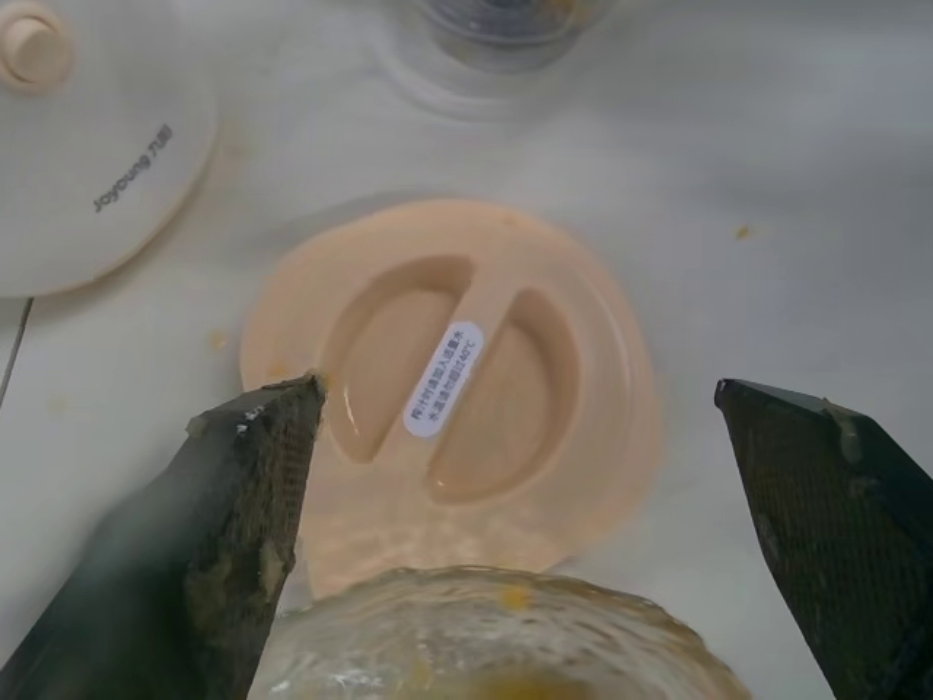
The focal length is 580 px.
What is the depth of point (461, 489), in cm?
17.6
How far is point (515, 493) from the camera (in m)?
0.17
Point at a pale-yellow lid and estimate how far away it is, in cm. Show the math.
Position in the image: (454, 384)
Endpoints: (392, 209), (513, 567)
Apparent span = √((513 - 392)² + (567 - 209)²) = 378 px
Actual span ≈ 12.8 cm
Distance from the camera = focal length × actual span / apparent span = 580 × 12.8 / 378 = 19.6 cm
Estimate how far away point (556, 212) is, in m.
0.22
